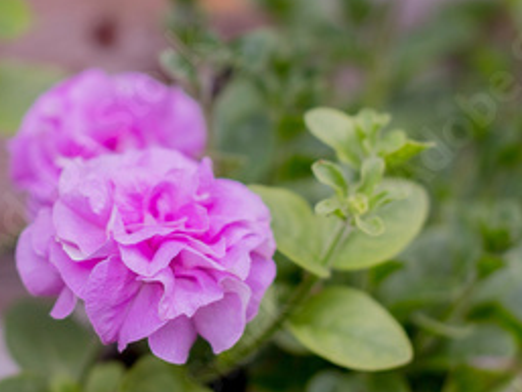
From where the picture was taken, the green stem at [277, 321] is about 33.9 cm away.
